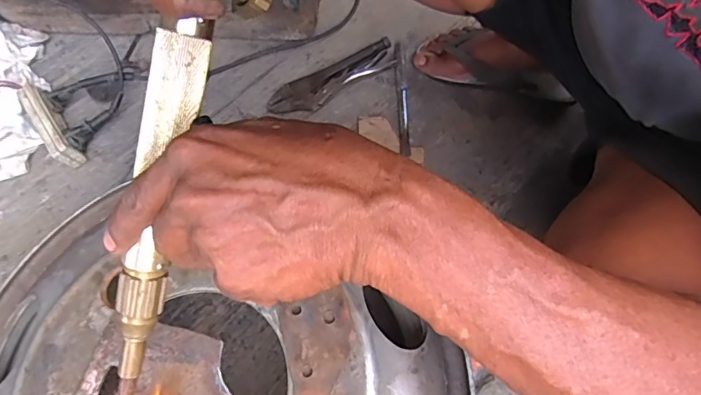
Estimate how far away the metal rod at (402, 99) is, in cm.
73.0
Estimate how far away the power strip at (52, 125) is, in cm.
69.8
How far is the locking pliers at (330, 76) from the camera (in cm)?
74.4
